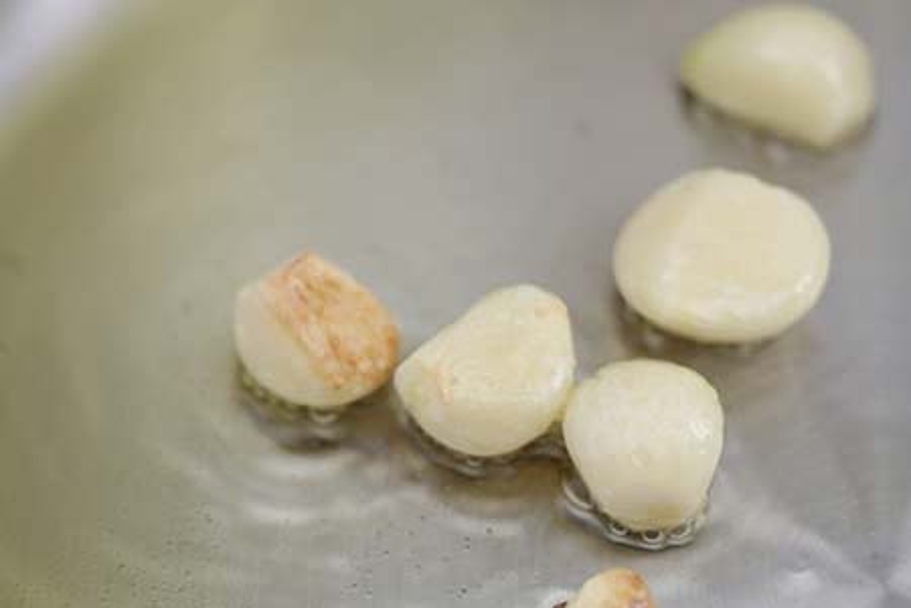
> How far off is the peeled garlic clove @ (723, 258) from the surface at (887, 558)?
They're about 3.6 cm apart.
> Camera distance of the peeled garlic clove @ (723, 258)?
It's roughly 29.4 cm from the lens.
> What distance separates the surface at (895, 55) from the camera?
Approximately 33.1 cm.
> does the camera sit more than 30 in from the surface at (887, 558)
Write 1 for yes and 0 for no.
0
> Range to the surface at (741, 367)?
I'd estimate 29.9 cm.
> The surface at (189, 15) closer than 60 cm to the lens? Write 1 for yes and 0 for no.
1
